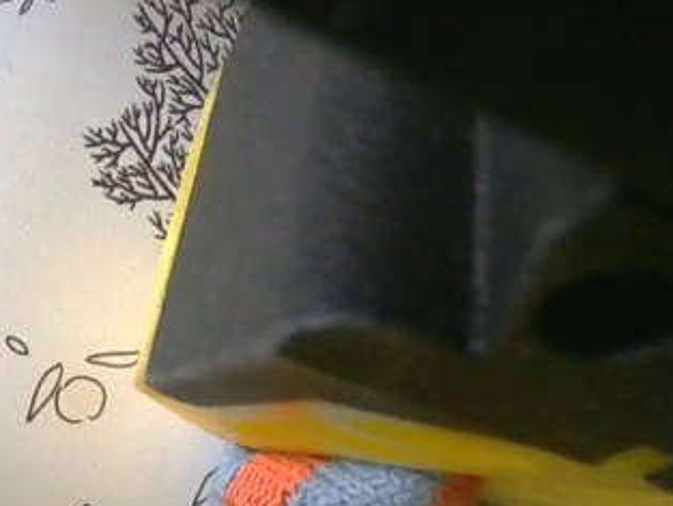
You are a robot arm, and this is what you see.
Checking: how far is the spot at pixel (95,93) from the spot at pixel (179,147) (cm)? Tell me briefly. My estimate is 1.2 cm.
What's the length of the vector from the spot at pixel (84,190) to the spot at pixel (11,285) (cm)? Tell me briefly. I get 1.5 cm.
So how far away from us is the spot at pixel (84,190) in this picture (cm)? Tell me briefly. Maybe 10.5 cm.
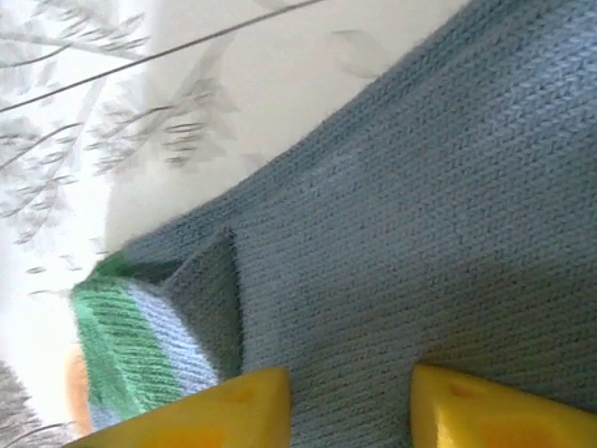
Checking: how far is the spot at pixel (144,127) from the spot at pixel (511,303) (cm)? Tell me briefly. My estimate is 8.7 cm.
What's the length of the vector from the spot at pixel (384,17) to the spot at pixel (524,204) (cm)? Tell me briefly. I get 3.8 cm.
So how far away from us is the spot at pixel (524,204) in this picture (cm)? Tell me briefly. Maybe 7.7 cm.
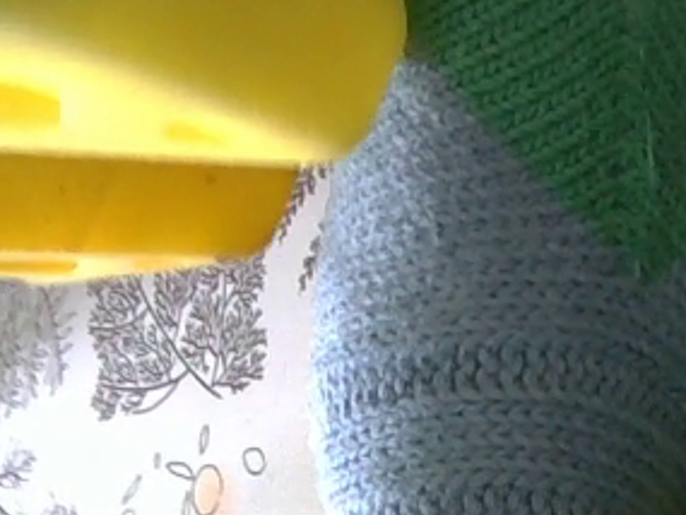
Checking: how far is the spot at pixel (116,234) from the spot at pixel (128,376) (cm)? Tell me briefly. My estimate is 8.6 cm.
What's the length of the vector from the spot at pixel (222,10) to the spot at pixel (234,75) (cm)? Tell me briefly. I get 0.4 cm.
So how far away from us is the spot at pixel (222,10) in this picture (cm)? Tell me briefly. Maybe 6.3 cm.
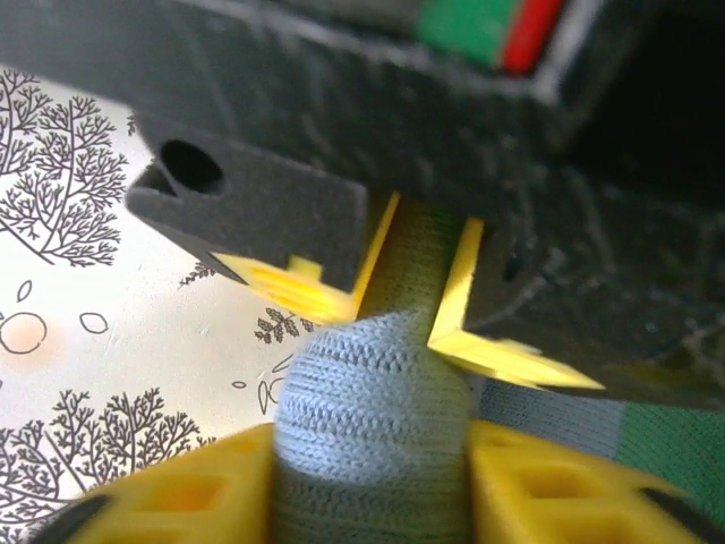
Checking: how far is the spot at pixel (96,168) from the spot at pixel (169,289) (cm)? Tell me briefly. My estimate is 3.6 cm.
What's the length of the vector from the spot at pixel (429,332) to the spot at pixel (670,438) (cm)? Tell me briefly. I get 9.7 cm.
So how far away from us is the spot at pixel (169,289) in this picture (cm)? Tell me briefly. Maybe 10.7 cm.
